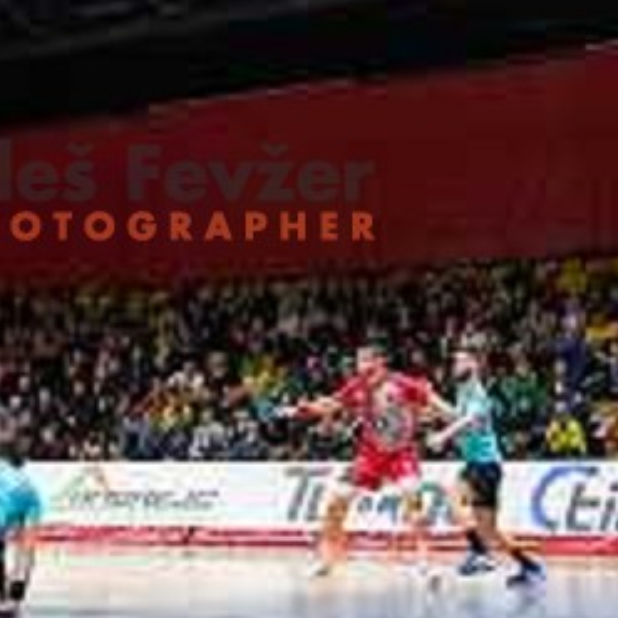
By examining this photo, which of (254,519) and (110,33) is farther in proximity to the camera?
(110,33)

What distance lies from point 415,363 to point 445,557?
5.29 meters

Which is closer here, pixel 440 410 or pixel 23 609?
pixel 23 609

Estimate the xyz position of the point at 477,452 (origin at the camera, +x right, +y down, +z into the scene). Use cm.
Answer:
(133, 114, 1630)

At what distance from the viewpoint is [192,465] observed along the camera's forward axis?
2442 centimetres

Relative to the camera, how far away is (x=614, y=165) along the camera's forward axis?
82.5 ft

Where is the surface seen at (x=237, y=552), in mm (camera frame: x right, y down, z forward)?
(-787, 2653, 22502)

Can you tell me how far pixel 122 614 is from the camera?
1277cm

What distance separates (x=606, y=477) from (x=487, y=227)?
570 centimetres

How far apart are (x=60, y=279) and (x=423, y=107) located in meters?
6.52

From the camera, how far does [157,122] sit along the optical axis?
95.1ft

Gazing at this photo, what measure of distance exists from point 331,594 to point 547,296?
37.9 ft

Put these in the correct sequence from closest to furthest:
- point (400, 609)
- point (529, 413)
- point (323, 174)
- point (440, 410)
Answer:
1. point (400, 609)
2. point (440, 410)
3. point (529, 413)
4. point (323, 174)

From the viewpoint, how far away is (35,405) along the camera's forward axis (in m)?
28.6

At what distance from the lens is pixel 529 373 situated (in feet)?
77.2

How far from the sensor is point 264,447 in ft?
80.9

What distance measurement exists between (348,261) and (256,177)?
224 centimetres

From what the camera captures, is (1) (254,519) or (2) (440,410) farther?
(1) (254,519)

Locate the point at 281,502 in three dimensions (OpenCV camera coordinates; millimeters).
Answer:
(-308, 2181, 23260)

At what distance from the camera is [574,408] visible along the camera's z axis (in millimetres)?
22517

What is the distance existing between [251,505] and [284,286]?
208 inches

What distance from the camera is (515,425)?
2290 cm

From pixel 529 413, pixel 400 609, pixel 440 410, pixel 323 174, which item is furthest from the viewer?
pixel 323 174
